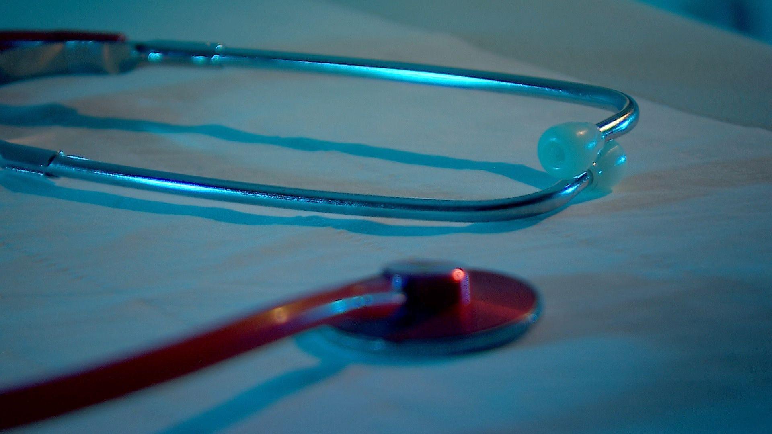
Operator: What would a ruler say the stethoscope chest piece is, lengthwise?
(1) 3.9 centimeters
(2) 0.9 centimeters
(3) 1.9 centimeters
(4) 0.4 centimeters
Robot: (1)
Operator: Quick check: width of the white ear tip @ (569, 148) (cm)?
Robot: 1.3 centimeters
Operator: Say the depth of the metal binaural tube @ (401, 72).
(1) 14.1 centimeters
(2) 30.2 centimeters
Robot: (2)
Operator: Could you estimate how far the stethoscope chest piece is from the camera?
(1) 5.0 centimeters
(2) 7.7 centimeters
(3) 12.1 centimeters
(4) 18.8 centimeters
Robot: (4)
